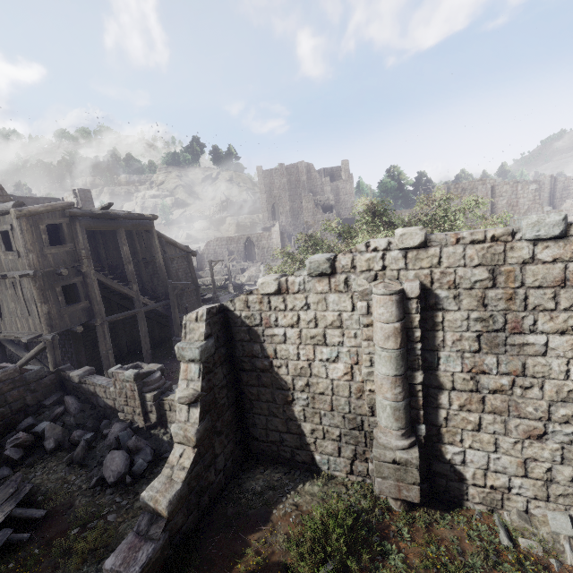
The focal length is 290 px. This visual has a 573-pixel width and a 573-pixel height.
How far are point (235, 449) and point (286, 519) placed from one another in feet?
7.92

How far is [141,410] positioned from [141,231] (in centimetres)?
1344

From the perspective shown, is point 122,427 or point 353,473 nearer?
point 353,473

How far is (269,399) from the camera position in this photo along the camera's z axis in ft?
28.2

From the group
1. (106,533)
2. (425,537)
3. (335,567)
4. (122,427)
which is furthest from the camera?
(122,427)

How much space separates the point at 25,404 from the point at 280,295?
1184 cm

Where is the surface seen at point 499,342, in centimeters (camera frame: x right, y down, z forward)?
(449, 118, 605)

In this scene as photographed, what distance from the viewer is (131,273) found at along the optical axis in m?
16.5

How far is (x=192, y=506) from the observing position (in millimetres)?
6945

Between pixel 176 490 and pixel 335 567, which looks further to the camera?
pixel 176 490

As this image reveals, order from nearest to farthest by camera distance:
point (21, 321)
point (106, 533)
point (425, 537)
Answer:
1. point (425, 537)
2. point (106, 533)
3. point (21, 321)

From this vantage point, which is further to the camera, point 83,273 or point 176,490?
point 83,273

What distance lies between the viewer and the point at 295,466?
873 centimetres

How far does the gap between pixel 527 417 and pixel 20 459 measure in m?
15.0

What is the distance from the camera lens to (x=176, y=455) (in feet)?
23.8

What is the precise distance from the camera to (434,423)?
6887 millimetres

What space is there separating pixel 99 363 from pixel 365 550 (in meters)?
16.4

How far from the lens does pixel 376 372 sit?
6730 millimetres

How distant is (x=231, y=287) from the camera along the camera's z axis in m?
36.1

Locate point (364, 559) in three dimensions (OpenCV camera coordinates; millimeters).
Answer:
(1651, 5747, 6039)

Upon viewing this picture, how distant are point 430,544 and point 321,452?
3.04 meters

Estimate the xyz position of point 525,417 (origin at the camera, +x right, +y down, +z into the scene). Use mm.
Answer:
(5098, 2802, 6121)

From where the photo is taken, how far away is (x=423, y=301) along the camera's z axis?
645cm
